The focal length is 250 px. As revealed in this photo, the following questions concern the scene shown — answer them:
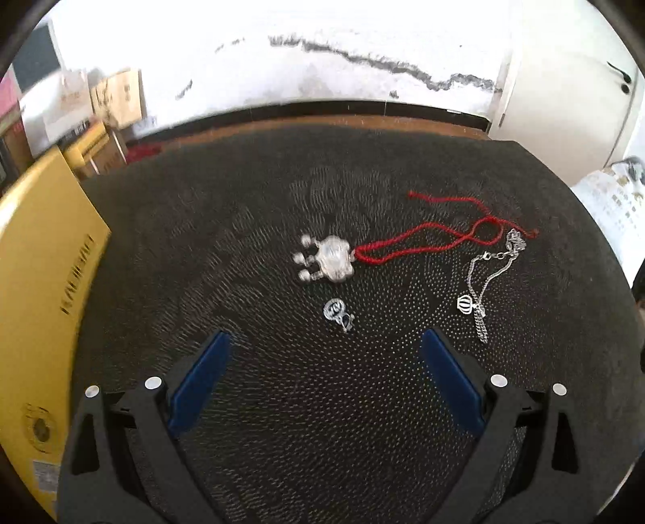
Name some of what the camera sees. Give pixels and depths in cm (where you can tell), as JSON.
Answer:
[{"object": "red cord", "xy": [403, 252]}, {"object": "small silver earring", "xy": [339, 315], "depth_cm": 14.4}, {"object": "silver lock pendant", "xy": [331, 260], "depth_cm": 15.8}, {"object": "crown charm", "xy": [465, 304], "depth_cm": 14.3}, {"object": "yellow box", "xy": [36, 290]}, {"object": "dark mat", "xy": [282, 403], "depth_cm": 11.4}]

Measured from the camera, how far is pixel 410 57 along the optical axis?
3.240 feet

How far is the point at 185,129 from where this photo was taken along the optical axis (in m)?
1.19

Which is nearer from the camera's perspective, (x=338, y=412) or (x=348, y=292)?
(x=338, y=412)

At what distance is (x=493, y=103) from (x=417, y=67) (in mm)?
648

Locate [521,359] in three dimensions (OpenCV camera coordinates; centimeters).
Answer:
(13.7, 6.8, 11.9)

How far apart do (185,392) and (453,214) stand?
0.22 metres

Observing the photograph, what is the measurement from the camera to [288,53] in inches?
37.35

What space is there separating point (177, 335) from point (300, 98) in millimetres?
1434

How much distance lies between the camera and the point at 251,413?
11.0cm

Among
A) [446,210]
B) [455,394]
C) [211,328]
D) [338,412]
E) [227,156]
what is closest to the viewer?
[455,394]

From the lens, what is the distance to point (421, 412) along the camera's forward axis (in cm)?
10.9

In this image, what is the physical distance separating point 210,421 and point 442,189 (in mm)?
261

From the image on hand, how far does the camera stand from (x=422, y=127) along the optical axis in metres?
1.26

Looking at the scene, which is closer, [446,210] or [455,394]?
[455,394]

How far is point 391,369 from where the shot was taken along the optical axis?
0.409ft

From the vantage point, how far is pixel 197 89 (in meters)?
1.01

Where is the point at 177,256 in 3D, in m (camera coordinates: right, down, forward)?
(-0.113, -0.003, 0.167)
